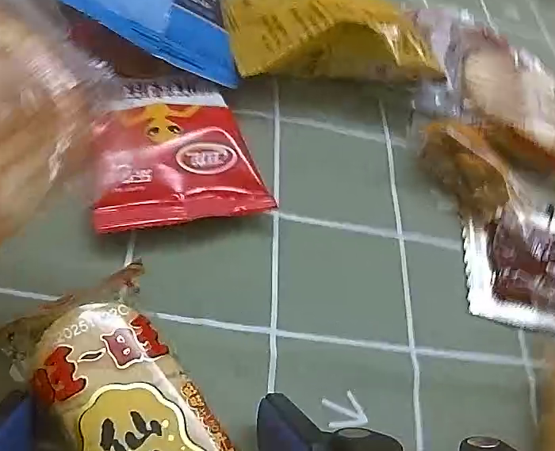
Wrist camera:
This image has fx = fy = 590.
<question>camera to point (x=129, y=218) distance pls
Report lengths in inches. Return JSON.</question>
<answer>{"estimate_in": 7.6}</answer>
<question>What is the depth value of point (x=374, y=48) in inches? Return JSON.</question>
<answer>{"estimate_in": 9.9}</answer>
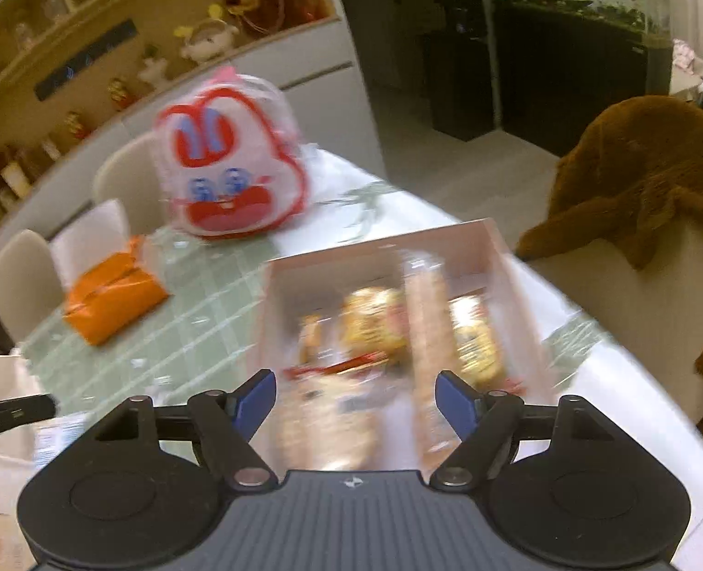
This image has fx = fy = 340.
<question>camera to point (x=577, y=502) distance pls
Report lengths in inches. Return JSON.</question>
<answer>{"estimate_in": 1.6}</answer>
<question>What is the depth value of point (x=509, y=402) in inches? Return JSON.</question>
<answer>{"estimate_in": 3.3}</answer>
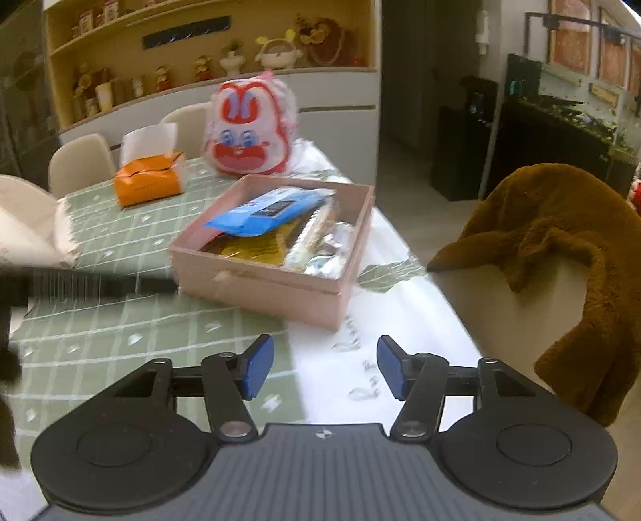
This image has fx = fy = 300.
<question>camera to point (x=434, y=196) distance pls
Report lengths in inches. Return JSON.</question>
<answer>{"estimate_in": 87.1}</answer>
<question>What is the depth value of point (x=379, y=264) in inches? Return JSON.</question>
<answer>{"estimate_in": 14.5}</answer>
